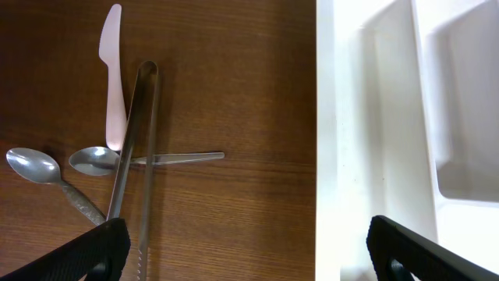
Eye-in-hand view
In a NumPy image array indexed as img[row, col] with row 0 at the top, is the row index of the pale plastic knife seen at column 110, row 36 larger than that of the spoon seen at column 35, row 166?
A) yes B) no

B

Splitting the image with a vertical line between the pale plastic knife seen at column 110, row 36 and the spoon seen at column 35, row 166, is the pale plastic knife seen at column 110, row 36 in the left or right part?
A) right B) left

A

A curtain drawn sideways across the camera's view hides the spoon seen at column 35, row 166 sooner than the pale plastic knife seen at column 110, row 36. Was it drawn from the right or left?
A) right B) left

B

If you crop this photo a little at a time from the top edge, which of the spoon seen at column 35, row 166 or the pale plastic knife seen at column 110, row 36 gets cut off first?
A) the spoon B) the pale plastic knife

B

